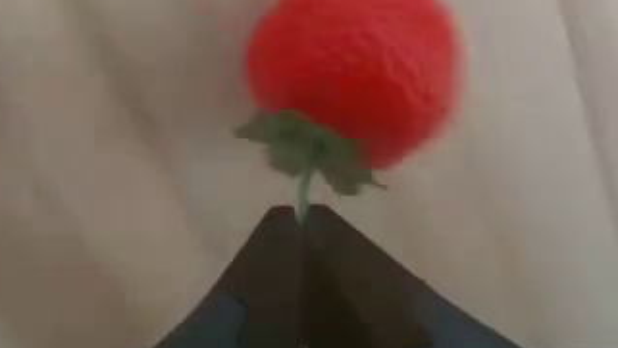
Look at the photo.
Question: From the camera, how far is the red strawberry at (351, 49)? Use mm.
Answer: It's about 114 millimetres away.

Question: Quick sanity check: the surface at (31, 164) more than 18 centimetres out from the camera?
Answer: no

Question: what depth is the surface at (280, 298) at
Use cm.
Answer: It's 7.3 centimetres away.

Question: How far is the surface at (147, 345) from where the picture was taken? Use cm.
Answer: It's about 14.8 centimetres away.

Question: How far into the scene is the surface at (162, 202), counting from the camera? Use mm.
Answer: It's about 136 millimetres away.

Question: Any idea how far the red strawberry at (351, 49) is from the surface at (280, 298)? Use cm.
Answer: About 5.6 centimetres, straight-line.

